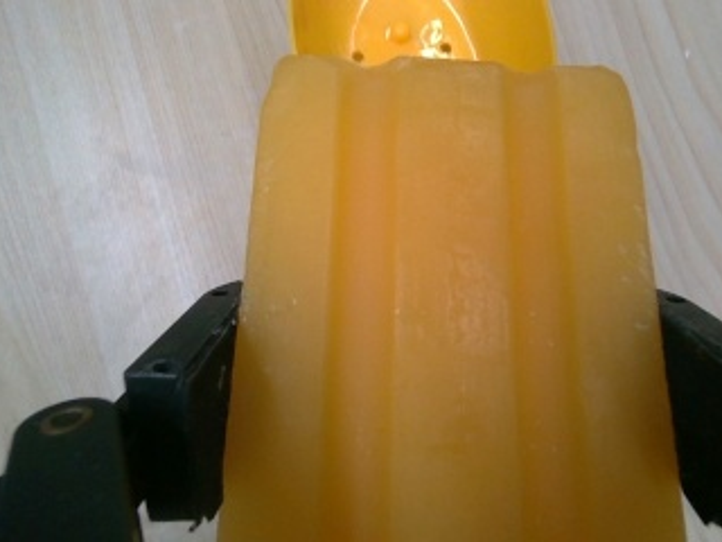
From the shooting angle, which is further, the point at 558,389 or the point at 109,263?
the point at 109,263

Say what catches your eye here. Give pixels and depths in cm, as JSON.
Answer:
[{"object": "orange ridged block", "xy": [443, 317], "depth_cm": 7.4}]

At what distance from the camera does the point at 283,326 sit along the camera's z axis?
7.5 centimetres

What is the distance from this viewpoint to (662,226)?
19.4 cm

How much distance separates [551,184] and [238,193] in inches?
5.50

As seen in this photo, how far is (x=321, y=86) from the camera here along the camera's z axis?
0.277ft

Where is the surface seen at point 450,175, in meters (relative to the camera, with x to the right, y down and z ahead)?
(0.015, -0.016, 0.079)

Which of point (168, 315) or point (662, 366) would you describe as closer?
point (662, 366)

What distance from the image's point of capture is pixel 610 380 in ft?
0.235

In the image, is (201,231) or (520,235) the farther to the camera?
(201,231)

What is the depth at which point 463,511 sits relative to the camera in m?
0.068

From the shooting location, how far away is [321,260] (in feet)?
0.253

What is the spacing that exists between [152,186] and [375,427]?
156 millimetres

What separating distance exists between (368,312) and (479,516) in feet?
0.108

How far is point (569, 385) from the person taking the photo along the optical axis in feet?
0.235

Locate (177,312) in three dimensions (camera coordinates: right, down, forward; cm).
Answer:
(-6.8, 1.6, 18.7)

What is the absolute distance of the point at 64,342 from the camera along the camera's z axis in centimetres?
18.6
